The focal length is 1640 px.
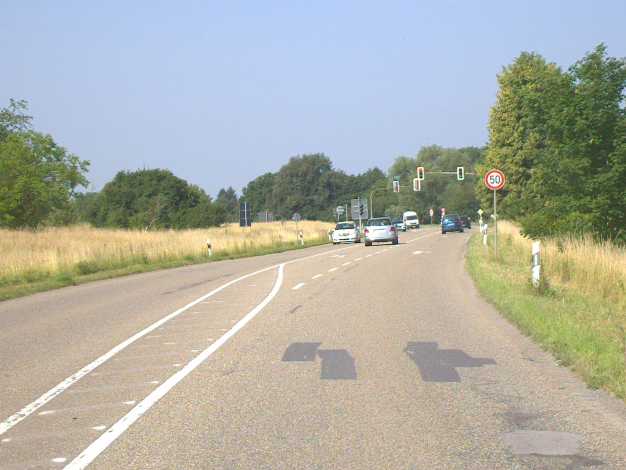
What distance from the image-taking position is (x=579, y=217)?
40.6 m

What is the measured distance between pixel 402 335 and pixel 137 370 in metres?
5.59

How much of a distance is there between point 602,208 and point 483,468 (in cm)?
3856

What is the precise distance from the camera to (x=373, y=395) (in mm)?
14166

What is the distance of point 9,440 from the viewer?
1134 centimetres

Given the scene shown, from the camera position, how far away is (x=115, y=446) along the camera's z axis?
11.0 m

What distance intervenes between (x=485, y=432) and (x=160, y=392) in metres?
3.57

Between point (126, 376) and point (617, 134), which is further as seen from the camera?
point (617, 134)

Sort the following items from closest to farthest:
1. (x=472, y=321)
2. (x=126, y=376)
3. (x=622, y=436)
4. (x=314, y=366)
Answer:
1. (x=622, y=436)
2. (x=126, y=376)
3. (x=314, y=366)
4. (x=472, y=321)

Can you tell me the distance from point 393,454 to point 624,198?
37721 mm

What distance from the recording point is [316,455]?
10.6m

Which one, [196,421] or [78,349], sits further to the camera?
[78,349]

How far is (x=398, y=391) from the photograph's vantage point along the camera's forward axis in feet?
47.4

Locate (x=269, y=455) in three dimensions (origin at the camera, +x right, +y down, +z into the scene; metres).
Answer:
(-0.28, 1.41, 10.58)

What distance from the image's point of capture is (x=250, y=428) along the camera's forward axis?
39.3 feet

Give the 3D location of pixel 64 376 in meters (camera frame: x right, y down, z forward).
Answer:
(-2.37, 1.34, 15.72)

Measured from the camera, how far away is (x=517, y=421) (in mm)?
12653

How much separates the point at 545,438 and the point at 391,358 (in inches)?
240

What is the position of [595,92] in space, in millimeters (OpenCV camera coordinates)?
(8356, -4181, 48519)

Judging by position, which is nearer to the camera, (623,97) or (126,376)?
(126,376)

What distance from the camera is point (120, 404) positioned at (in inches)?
526

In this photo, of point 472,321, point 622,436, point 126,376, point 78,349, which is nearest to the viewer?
point 622,436

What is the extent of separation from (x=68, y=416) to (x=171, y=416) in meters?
0.81
